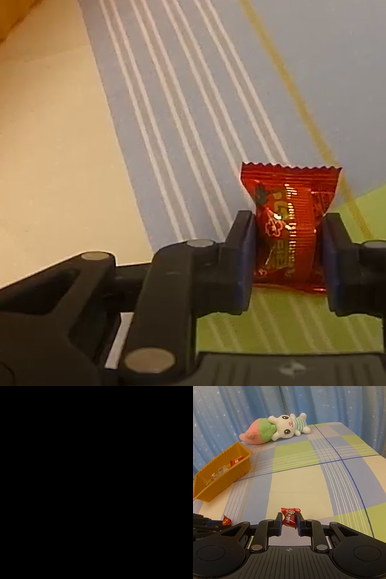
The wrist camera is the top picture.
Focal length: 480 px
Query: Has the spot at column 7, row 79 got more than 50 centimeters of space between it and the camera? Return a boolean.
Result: false
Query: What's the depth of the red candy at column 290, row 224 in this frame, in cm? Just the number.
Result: 14.7
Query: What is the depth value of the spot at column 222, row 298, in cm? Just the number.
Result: 10.1
